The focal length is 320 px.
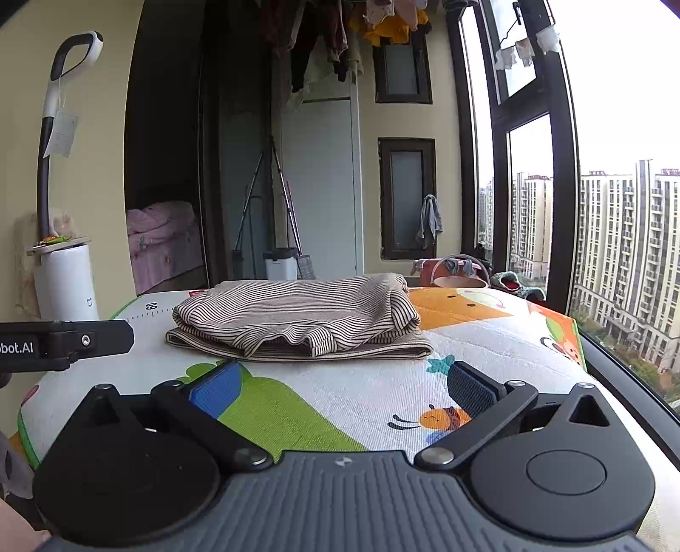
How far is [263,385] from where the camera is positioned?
293mm

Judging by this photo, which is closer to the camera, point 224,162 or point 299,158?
point 224,162

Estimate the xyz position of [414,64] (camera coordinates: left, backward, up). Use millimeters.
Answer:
(-571, -2079, 1837)

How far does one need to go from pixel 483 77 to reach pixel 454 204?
1048 millimetres

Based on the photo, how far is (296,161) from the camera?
92.68 inches

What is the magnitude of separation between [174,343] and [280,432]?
9.49 inches

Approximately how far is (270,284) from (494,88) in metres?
1.76

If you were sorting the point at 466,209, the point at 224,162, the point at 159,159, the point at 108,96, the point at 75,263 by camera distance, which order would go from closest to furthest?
the point at 75,263 < the point at 108,96 < the point at 224,162 < the point at 159,159 < the point at 466,209

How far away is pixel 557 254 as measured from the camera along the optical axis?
1008 millimetres

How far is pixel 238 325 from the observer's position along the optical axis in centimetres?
35.9

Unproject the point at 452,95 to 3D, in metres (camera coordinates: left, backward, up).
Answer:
(-0.874, -2.104, 1.560)

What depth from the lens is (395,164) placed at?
2337 mm

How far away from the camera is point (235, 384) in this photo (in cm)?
11.7

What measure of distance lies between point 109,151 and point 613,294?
5.439ft

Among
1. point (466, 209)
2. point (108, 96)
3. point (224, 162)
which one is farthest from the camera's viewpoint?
point (466, 209)

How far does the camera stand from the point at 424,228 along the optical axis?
7.893 feet

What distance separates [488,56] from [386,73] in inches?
39.83

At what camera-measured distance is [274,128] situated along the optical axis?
7.541ft

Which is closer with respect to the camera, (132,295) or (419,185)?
(132,295)

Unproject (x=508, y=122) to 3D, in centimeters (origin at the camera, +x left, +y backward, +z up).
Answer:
(-89.7, -139.4, 91.1)

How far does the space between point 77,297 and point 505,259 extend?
6.236 feet

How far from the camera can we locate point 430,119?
86.27 inches
